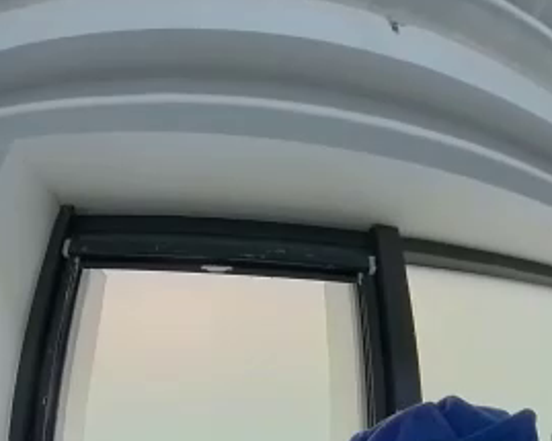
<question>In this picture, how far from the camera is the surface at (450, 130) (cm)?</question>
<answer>81.0 centimetres</answer>
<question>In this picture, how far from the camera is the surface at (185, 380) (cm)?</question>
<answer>67.1 centimetres</answer>
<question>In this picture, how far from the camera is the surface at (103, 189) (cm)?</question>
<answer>75.8 centimetres</answer>
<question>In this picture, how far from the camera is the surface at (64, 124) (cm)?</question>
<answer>61.7 centimetres</answer>
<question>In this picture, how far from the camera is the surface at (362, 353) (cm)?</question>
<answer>76.2 centimetres</answer>
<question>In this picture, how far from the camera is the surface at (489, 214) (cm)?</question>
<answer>83.4 centimetres</answer>
